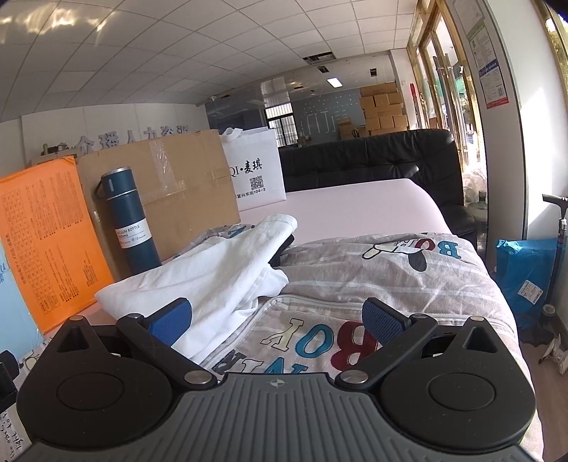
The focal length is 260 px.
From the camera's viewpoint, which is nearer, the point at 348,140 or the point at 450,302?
the point at 450,302

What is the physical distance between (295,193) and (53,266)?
847mm

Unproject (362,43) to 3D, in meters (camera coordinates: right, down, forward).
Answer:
(1.524, -3.330, 3.497)

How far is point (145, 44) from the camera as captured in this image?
2.23 m

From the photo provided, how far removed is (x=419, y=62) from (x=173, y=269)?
5.01 metres

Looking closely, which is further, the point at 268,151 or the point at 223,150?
the point at 268,151

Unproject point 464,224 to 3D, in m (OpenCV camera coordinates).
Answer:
(0.942, -0.060, 1.074)

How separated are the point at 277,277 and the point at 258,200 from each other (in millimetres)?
639

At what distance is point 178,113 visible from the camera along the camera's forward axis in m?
5.04

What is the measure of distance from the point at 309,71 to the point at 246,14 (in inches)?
116.77

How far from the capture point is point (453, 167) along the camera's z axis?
1349 mm

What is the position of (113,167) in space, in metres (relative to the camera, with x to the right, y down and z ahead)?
(-0.335, -0.143, 0.467)

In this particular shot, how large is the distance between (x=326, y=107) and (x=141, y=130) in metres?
4.01

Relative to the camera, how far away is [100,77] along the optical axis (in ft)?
8.27

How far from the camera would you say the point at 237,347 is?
0.24 m

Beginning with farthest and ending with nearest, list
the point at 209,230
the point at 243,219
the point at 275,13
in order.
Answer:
the point at 275,13 > the point at 243,219 > the point at 209,230

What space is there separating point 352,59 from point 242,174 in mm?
5092

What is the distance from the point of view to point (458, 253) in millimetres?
265

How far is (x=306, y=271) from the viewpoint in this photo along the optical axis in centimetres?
29.4

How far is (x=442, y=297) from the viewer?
204mm

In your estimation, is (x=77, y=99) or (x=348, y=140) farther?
(x=77, y=99)

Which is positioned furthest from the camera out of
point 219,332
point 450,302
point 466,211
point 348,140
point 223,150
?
point 348,140

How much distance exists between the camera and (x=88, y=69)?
2.17 m
